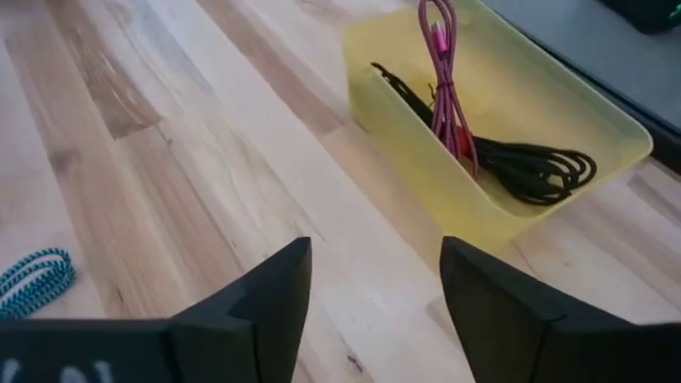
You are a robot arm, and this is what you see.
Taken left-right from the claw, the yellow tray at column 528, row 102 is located 13.6 cm to the right.
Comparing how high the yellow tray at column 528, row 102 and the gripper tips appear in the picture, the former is higher.
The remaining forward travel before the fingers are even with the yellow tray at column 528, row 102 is 19.2 cm.
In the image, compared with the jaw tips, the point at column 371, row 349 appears lower.
